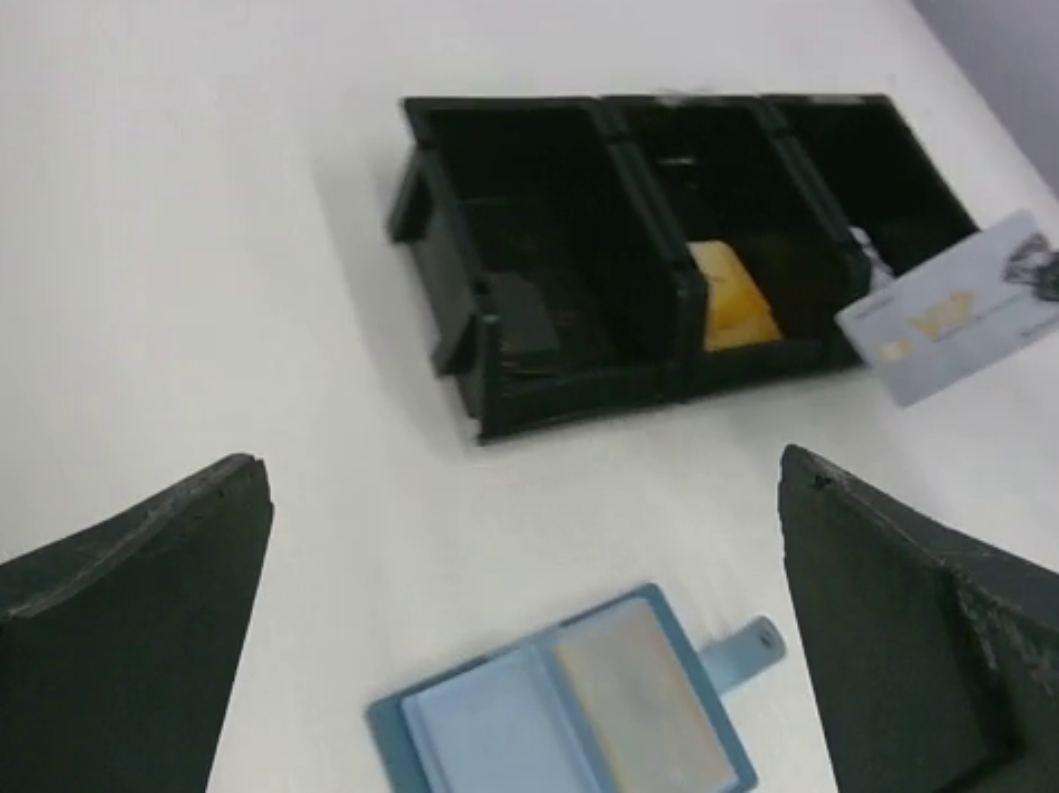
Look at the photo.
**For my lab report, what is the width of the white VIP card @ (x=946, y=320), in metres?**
About 0.052 metres, judging by the image.

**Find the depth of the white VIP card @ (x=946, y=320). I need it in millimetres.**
386 millimetres, roughly.

